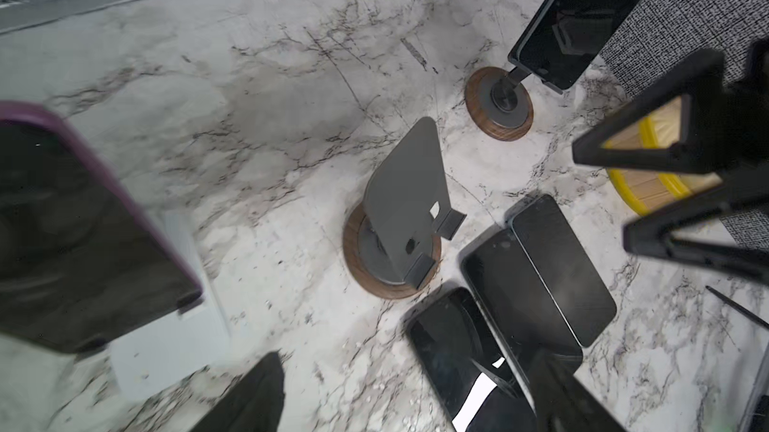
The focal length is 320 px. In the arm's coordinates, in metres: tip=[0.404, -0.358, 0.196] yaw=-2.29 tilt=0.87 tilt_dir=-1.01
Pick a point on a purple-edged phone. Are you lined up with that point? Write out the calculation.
Purple-edged phone: pixel (58, 267)
Going straight down, the gripper lands at: (328, 336)
Offset right in the picture ≈ -0.127 m
Offset up in the picture ≈ 0.034 m
Picture right, in the arm's axes = (cos(yaw), sin(yaw)) = (cos(-2.29), sin(-2.29)) = (-0.659, -0.752)
Picture up, in the arm's axes = (-sin(yaw), cos(yaw)) = (0.752, -0.659)
Move = offset right × picture right + offset up × picture up = -0.127 × (-0.659, -0.752) + 0.034 × (0.752, -0.659) = (0.109, 0.073) m
Goal = tip + move = (0.404, -0.358) + (0.109, 0.073) = (0.513, -0.285) m
Distance to move = √(0.109² + 0.073²) = 0.131 m
Lined up (within 0.02 m)? 0.131 ≥ 0.02, so no
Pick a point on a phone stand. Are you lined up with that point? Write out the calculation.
Phone stand: pixel (397, 224)
Going straight down, the gripper lands at: (328, 336)
Offset right in the picture ≈ 0.023 m
Offset up in the picture ≈ 0.064 m
Picture right, in the arm's axes = (cos(yaw), sin(yaw)) = (cos(-2.29), sin(-2.29)) = (-0.659, -0.752)
Picture up, in the arm's axes = (-sin(yaw), cos(yaw)) = (0.752, -0.659)
Move = offset right × picture right + offset up × picture up = 0.023 × (-0.659, -0.752) + 0.064 × (0.752, -0.659) = (0.033, -0.059) m
Goal = tip + move = (0.404, -0.358) + (0.033, -0.059) = (0.437, -0.417) m
Distance to move = √(0.033² + (-0.059)²) = 0.068 m
Lined up (within 0.02 m)? 0.068 ≥ 0.02, so no
